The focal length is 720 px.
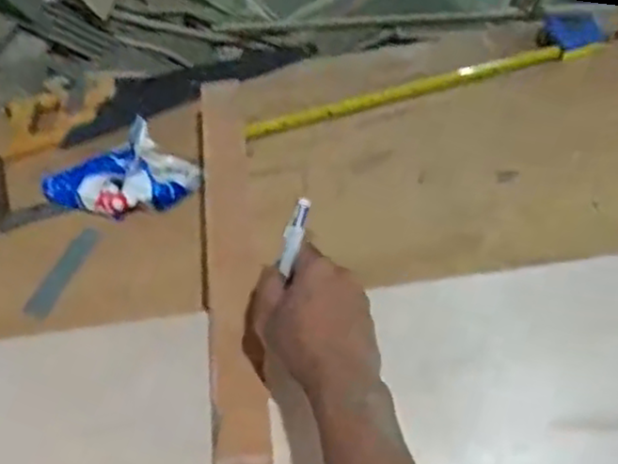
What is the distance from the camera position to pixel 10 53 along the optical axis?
2.319m

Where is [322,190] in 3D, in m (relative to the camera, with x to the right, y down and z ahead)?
(0.014, -0.045, 0.781)

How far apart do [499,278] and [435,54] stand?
16.39 inches

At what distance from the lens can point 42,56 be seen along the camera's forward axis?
7.701 ft

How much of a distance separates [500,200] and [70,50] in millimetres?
1966

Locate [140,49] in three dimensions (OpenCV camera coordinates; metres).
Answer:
(-0.570, -0.618, 2.465)

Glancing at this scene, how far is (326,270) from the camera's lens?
525 millimetres

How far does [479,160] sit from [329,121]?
17.7 centimetres

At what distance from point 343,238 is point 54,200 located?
33.2 cm

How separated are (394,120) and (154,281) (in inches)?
13.19

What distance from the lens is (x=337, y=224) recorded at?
0.746 meters

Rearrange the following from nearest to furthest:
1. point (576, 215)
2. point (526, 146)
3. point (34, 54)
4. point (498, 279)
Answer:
point (498, 279), point (576, 215), point (526, 146), point (34, 54)

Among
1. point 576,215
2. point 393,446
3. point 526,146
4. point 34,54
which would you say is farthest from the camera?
point 34,54

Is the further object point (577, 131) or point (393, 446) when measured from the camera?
point (577, 131)

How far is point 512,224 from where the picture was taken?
74.1 cm

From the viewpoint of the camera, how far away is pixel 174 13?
246.8 cm

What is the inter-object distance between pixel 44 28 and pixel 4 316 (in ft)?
6.072

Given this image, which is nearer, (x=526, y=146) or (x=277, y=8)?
(x=526, y=146)

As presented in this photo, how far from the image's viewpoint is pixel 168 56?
2.508 metres

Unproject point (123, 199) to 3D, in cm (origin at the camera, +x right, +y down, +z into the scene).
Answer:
(-19.6, -3.5, 76.9)

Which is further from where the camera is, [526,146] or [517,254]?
[526,146]

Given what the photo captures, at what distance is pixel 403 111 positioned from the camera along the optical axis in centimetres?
86.2

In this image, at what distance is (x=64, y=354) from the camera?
0.607 meters
